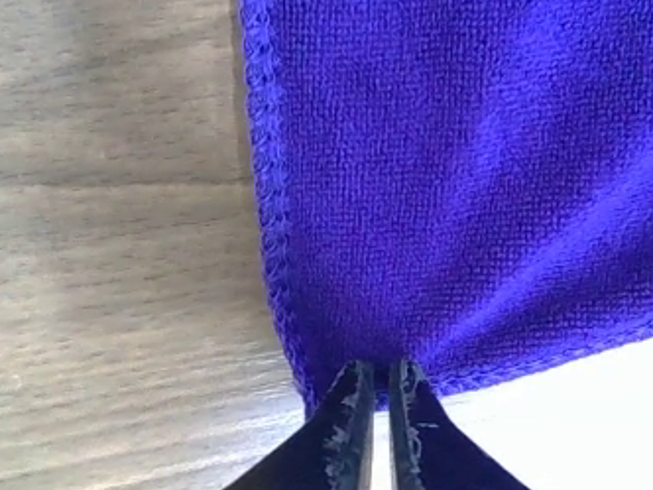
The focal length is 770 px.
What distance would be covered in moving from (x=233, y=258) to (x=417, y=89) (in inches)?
1.78

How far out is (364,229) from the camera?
0.460 ft

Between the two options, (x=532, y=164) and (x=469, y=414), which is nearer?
(x=532, y=164)

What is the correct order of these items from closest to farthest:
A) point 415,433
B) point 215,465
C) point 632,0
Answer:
1. point 415,433
2. point 632,0
3. point 215,465

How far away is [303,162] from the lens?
136mm

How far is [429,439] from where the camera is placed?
10.0 centimetres

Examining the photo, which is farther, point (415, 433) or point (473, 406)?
point (473, 406)

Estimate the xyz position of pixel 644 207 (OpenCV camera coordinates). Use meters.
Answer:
(0.061, -0.007, 0.143)

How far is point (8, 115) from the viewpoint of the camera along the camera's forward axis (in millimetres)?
130

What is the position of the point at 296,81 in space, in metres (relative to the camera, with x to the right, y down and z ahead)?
(-0.005, -0.028, 0.132)

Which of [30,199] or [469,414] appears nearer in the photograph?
[30,199]

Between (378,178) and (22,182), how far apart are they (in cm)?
6.1

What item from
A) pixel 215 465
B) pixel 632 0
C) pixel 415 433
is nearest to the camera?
pixel 415 433

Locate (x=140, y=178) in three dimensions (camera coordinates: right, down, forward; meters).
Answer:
(-0.032, -0.012, 0.136)

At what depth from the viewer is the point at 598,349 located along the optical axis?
0.150 m

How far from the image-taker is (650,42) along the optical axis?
0.132 m

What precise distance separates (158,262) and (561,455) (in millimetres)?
96

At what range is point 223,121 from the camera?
0.438 feet

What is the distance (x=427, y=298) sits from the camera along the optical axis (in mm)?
144

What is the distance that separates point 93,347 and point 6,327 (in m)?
0.015

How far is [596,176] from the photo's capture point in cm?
13.8
